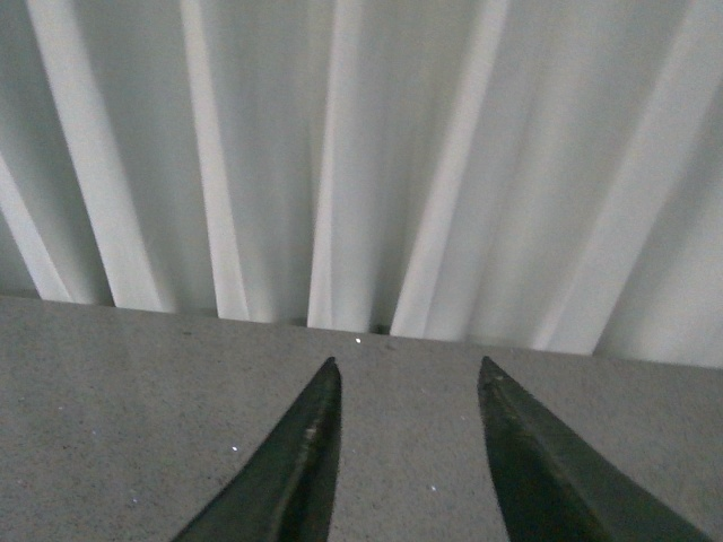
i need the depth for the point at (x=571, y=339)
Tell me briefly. Maybe 0.613 meters.
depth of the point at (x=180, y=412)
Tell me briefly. 0.500 meters or so.
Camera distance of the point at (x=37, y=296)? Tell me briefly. 0.672 meters.
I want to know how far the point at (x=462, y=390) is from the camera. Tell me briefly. Maybe 0.553 meters.
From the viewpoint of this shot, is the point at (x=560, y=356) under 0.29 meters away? No
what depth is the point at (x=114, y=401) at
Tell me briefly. Close to 0.509 meters.
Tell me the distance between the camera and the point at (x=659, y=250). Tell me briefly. Approximately 0.548 meters.
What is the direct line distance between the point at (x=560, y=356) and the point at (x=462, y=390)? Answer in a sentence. They're about 0.165 meters apart.
